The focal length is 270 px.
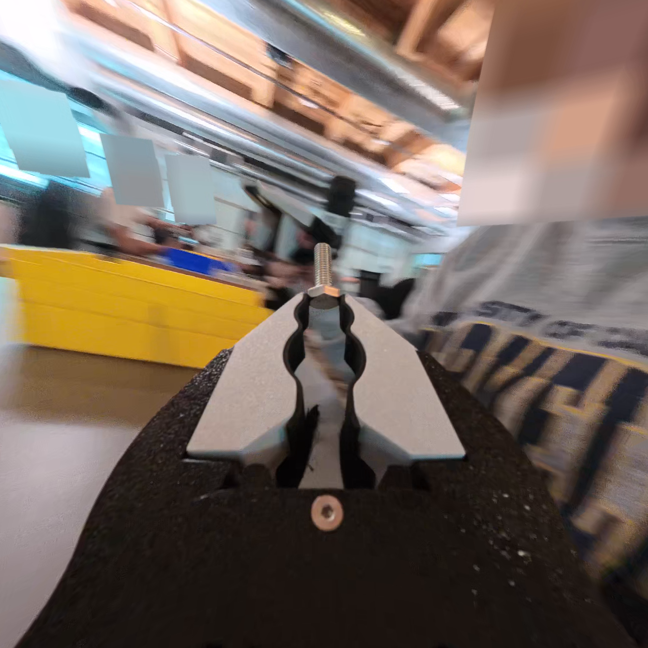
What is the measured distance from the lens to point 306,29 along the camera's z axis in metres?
2.109

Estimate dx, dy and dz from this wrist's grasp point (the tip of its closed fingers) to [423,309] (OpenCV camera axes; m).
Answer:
(0.144, -0.006, 0.245)

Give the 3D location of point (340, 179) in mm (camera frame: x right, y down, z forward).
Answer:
(22, -195, 366)

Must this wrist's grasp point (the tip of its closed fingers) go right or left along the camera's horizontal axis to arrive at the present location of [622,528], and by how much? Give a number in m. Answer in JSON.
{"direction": "right", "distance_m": 0.169}

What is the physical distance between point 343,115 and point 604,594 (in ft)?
16.584

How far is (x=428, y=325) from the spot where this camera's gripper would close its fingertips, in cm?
25.9

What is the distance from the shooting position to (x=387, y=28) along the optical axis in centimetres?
254.2

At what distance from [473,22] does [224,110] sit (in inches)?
125.03

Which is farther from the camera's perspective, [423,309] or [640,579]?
[423,309]

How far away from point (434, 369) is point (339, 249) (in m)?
0.289

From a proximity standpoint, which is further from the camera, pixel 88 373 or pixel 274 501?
pixel 88 373

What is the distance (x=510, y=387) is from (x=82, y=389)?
390 millimetres

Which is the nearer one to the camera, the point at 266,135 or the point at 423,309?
the point at 423,309

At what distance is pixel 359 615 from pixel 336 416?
1.069 feet

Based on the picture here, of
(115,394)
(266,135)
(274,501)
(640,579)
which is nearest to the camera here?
(274,501)

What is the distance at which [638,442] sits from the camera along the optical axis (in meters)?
0.161

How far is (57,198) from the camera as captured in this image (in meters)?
1.487

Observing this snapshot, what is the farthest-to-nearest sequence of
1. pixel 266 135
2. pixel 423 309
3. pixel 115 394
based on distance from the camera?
pixel 266 135 > pixel 423 309 > pixel 115 394

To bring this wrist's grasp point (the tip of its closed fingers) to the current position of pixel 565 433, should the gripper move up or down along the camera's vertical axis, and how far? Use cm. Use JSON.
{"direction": "down", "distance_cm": 9.1}

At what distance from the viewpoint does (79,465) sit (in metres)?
0.179

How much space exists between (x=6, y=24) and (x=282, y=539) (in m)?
5.461

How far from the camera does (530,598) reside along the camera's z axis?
4.1cm

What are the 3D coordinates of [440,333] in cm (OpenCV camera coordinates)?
(14.3, 1.1, 33.4)

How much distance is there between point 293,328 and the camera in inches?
4.16

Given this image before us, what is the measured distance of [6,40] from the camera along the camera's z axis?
2.920 m

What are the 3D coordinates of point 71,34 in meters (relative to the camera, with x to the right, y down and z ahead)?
(-2.991, -3.426, 3.214)

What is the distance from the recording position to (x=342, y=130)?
439.3 centimetres
